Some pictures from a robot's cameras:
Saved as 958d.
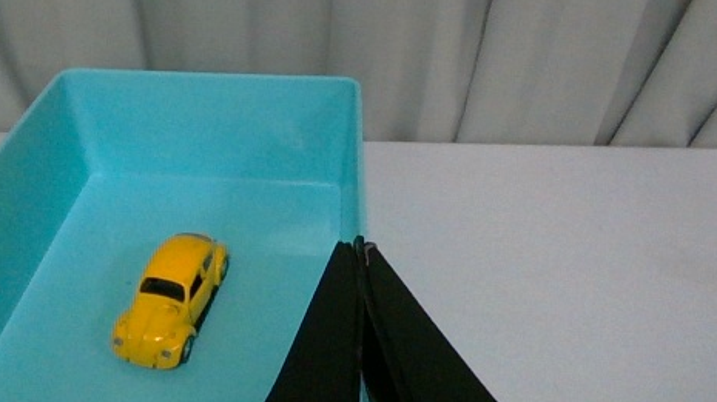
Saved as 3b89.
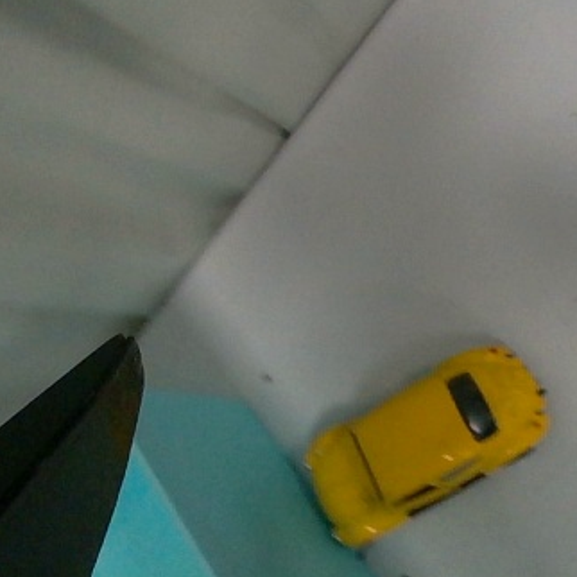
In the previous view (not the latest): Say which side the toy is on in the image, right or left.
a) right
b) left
b) left
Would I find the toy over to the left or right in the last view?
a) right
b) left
a) right
